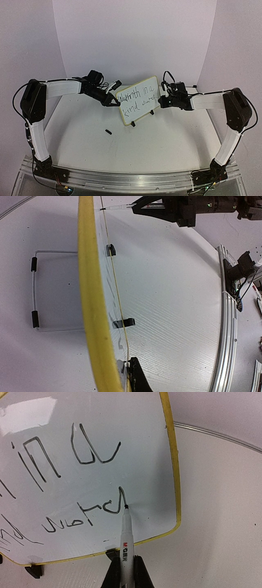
In this image, the depth of pixel x=176, y=303 is roughly 324mm.
The vector from the metal rail near x=227, y=330 to pixel x=145, y=275 has a length of 330mm.
Judging by eye, the metal rail near x=227, y=330 is 359mm from the camera.
distance from pixel x=127, y=367 to pixel x=147, y=318 is roughly 201mm
